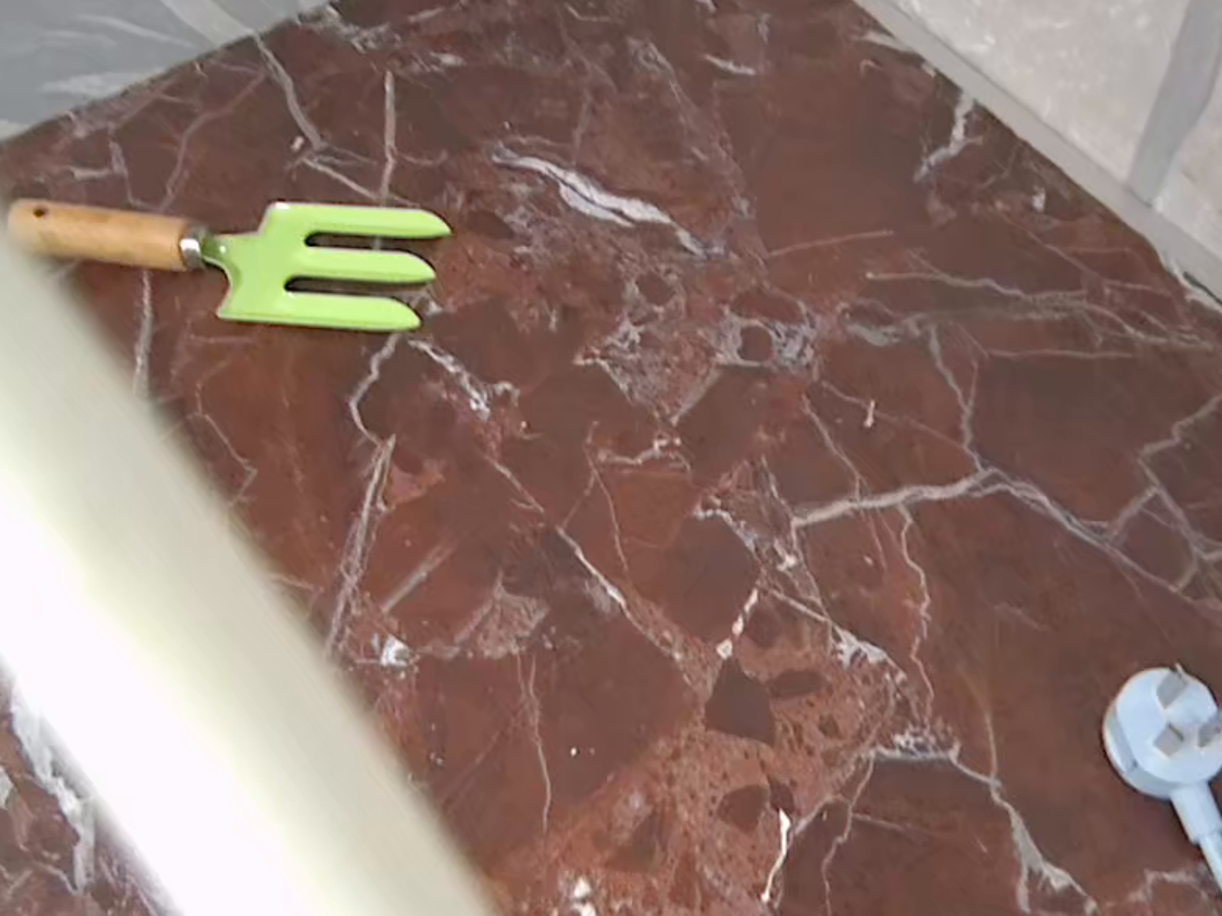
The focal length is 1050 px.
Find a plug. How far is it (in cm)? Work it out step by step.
Position in the image: (1161, 721)
Edge pixels: (1144, 793), (1218, 706)
Apparent size = sqrt((1218 - 1144)**2 + (793 - 706)**2) = 114 px
Real size ~ 3.6 cm
Distance = focal length * real size / apparent size = 1050 * 3.6 / 114 = 33.2 cm
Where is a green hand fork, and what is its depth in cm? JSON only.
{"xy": [267, 259], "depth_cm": 48.0}
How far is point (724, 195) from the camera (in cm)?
50.1
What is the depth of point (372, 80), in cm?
55.6
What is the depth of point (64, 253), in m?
0.477
